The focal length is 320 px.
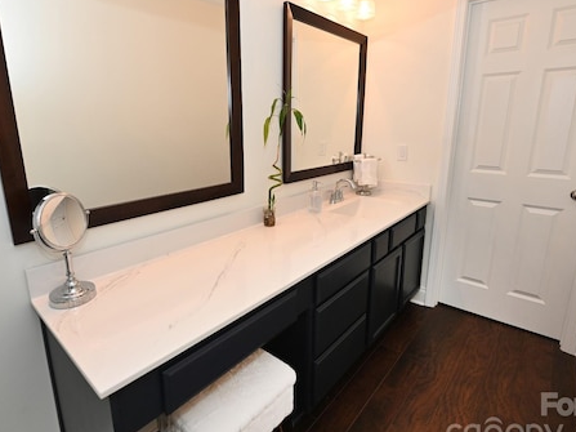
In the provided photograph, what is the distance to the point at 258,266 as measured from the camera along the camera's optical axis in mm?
1305

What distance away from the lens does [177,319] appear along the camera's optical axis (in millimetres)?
952

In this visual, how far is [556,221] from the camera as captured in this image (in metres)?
2.11

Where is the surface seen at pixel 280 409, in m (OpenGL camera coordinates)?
(-0.03, -0.64, -1.13)

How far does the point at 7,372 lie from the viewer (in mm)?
1027

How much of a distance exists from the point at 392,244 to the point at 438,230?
2.22ft

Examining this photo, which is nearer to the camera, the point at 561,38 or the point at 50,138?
the point at 50,138

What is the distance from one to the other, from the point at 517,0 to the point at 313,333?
222 centimetres

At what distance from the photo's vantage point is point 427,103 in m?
2.28

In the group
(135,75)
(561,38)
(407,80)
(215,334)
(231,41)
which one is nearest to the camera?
(215,334)

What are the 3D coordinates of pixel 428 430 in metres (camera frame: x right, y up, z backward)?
(0.62, -0.96, -1.60)

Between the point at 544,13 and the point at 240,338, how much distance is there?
2.38 meters

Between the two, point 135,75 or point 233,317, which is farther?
point 135,75

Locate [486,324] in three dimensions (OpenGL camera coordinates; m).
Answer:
(1.35, -0.74, -2.42)

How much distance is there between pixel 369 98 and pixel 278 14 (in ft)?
3.47

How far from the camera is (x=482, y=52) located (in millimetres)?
2093

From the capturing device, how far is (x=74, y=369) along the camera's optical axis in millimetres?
910

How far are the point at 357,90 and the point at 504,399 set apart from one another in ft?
6.69

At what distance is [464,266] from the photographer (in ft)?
8.10

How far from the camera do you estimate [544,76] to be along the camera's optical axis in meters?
1.96

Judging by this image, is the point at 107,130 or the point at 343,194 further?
the point at 343,194

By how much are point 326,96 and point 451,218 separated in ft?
4.11

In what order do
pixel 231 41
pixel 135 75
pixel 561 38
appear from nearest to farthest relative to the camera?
pixel 135 75 < pixel 231 41 < pixel 561 38
